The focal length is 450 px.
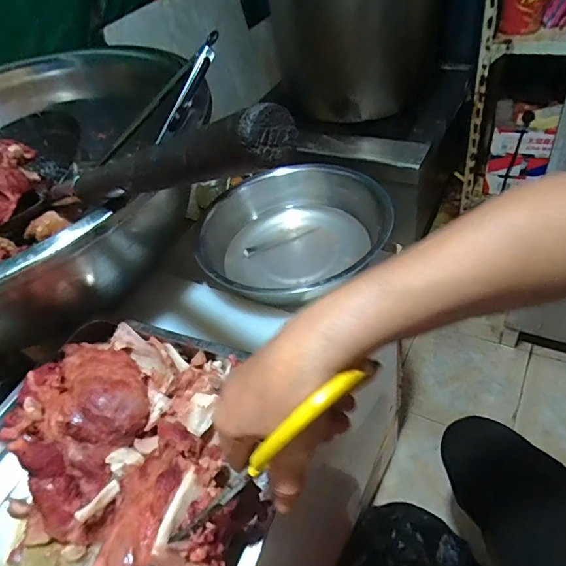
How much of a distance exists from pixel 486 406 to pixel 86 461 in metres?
1.11

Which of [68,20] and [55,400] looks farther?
[68,20]

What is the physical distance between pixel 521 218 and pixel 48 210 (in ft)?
2.40

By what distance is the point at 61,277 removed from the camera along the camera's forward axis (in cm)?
56.8

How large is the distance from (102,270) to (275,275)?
0.24 metres

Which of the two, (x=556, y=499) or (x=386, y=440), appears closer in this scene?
(x=556, y=499)

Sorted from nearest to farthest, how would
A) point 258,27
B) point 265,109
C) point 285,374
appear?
1. point 265,109
2. point 285,374
3. point 258,27

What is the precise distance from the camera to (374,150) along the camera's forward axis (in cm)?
140.0

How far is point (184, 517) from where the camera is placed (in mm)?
338

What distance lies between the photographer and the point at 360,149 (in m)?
1.41

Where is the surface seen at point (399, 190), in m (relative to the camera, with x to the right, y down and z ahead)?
(0.345, -0.275, 1.341)

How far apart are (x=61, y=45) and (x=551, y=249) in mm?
1320

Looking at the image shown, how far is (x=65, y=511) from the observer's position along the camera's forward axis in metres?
0.43

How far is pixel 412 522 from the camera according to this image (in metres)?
0.98

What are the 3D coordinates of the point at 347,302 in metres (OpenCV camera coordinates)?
(0.036, 0.011, 0.255)

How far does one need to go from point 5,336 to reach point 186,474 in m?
0.40

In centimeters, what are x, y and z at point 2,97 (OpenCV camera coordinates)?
(-47.2, -31.3, 75.8)

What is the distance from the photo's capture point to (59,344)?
2.248 feet

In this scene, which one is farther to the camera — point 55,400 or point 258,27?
point 258,27

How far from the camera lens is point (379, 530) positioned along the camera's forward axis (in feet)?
3.12

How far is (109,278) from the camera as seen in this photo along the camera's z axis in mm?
635

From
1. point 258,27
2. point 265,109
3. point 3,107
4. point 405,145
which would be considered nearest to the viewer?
point 265,109

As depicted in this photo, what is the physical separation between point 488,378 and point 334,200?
0.81 meters
